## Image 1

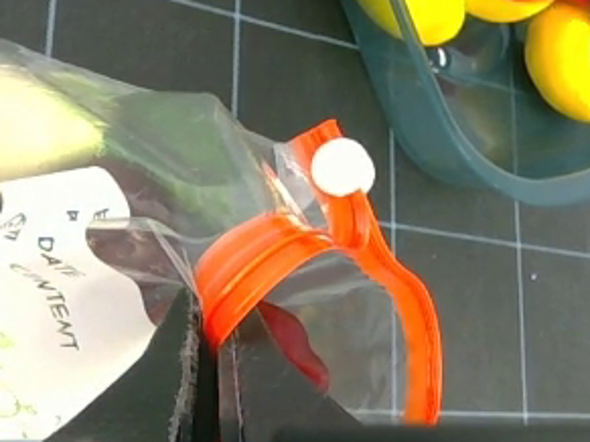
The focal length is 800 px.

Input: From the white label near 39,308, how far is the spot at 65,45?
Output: 19.4 cm
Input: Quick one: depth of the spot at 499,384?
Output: 50.3 cm
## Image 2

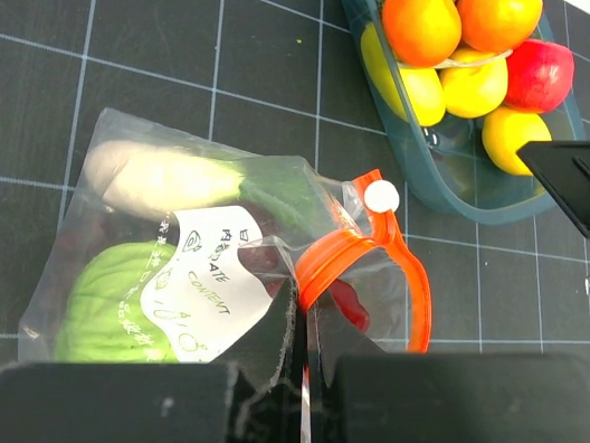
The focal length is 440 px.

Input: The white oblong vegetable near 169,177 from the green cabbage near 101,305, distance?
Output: 11.4 cm
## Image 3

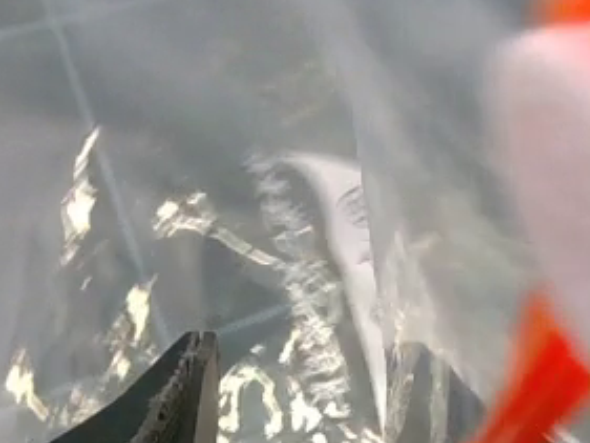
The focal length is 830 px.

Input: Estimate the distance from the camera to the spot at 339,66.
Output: 28.3 cm
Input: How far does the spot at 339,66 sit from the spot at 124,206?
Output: 8.6 cm
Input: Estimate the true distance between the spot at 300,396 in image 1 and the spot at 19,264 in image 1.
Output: 17.0 cm
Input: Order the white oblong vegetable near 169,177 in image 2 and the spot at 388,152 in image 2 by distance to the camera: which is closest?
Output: the white oblong vegetable near 169,177 in image 2
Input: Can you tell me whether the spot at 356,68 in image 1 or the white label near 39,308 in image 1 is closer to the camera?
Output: the white label near 39,308 in image 1
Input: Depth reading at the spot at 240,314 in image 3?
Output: 26.7 cm
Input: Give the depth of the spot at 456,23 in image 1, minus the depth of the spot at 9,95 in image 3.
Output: 23.3 cm
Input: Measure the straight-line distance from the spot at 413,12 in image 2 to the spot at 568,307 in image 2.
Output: 42.7 cm
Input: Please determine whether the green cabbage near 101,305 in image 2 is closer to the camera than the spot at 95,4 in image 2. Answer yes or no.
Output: yes
